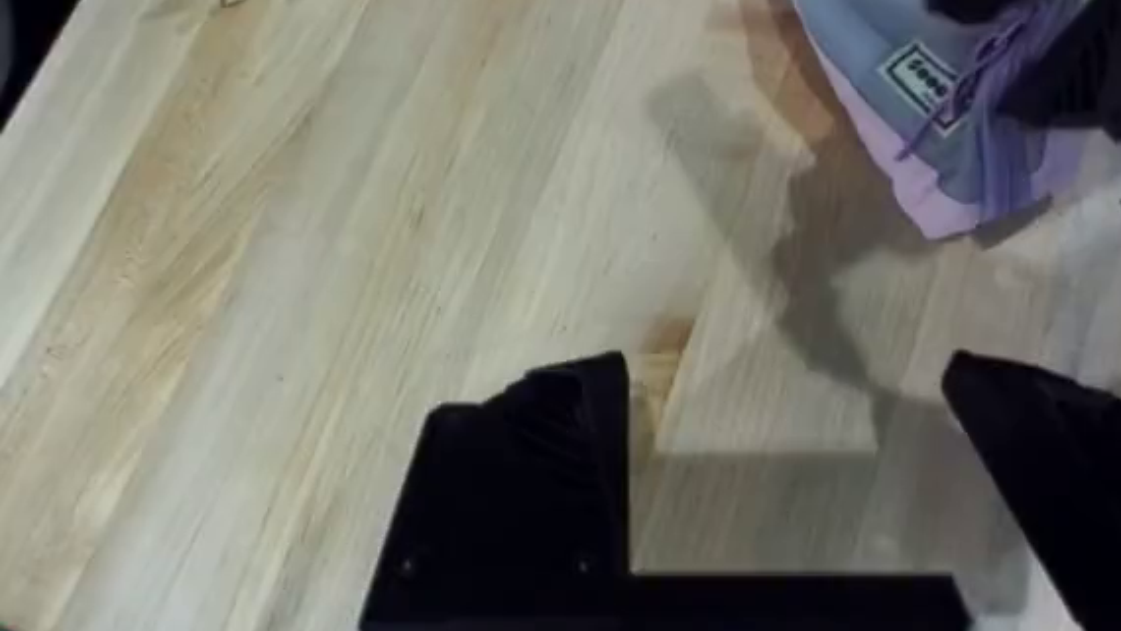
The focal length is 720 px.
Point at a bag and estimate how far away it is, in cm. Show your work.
Location: (925, 69)
Edges: (931, 14), (931, 236)
Apparent size = 236 - 14 = 222 px
Actual size ≈ 9.2 cm
Distance from the camera = focal length × actual size / apparent size = 720 × 9.2 / 222 = 29.8 cm
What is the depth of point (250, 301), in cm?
35.4
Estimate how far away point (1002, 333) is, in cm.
30.2
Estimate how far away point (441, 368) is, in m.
0.332
